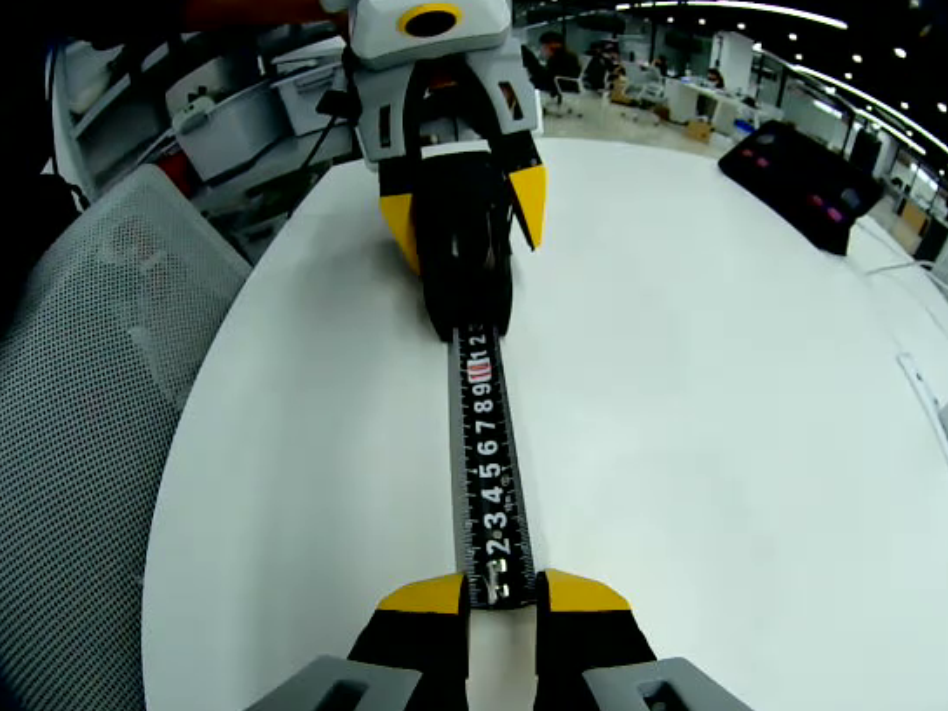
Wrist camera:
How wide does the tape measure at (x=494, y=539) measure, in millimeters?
26 millimeters
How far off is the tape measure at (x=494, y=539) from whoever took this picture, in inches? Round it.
5 inches
